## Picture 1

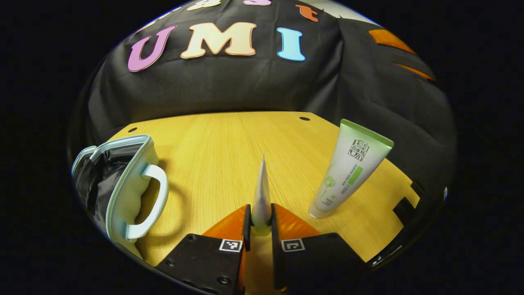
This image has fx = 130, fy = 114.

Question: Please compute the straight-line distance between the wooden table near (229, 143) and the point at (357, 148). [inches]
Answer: 12.0 inches

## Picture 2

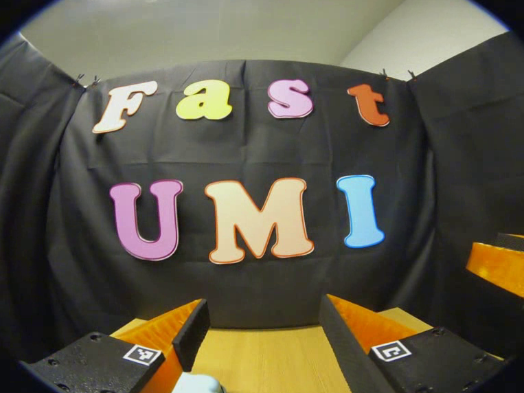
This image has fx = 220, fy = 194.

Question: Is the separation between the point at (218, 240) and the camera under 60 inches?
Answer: yes

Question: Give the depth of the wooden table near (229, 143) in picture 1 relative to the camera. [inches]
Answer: 13.7 inches

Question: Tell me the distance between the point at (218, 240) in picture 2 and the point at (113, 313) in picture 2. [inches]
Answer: 24.3 inches

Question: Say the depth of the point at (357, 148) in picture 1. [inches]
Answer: 3.9 inches

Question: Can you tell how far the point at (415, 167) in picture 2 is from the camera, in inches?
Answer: 29.4 inches

